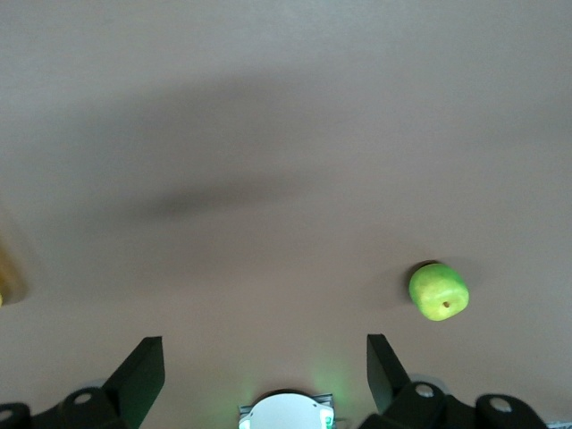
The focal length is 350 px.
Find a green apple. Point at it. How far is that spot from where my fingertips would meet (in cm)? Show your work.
Where the fingertips would meet: at (265, 341), depth ≈ 16.4 cm
Green apple: at (438, 290), depth ≈ 48.8 cm
Ahead = object depth − fingertip depth = 48.8 − 16.4 = 32.4 cm
Right of the fingertips ≈ 22.4 cm
Down from the fingertips ≈ 4.5 cm
Straight-line distance = √(ahead² + right² + down²) = √(32.4² + 22.4² + 4.5²) = 39.6 cm
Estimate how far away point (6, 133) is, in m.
0.427
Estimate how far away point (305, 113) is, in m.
0.430
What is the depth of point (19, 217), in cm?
47.9
